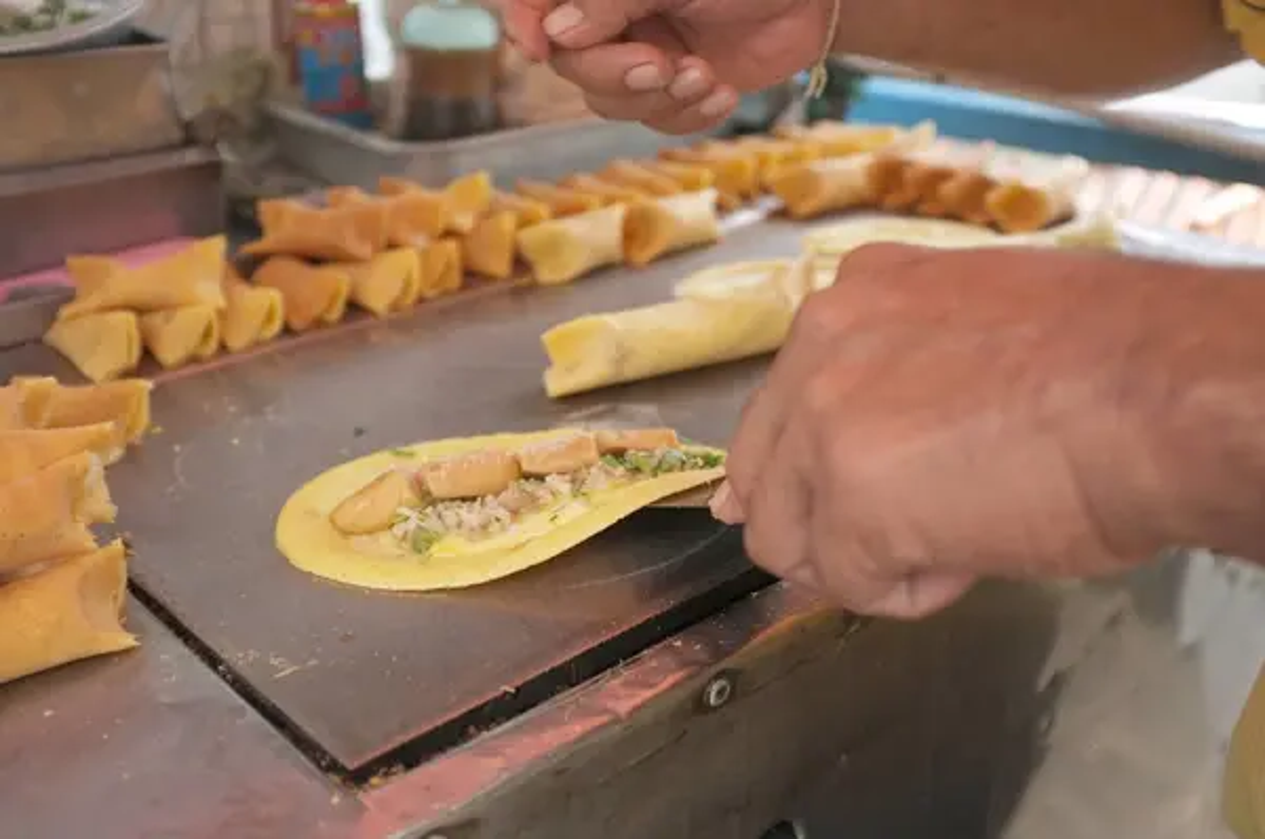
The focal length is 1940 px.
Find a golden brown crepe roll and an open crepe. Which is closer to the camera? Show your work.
Golden brown crepe roll: pixel (660, 340), depth ≈ 72.4 cm
Open crepe: pixel (479, 504), depth ≈ 62.3 cm
Comparison: 62.3 < 72.4
Closer to the camera: open crepe
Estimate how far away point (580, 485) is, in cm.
63.1
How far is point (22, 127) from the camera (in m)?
0.768
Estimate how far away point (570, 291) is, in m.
0.814
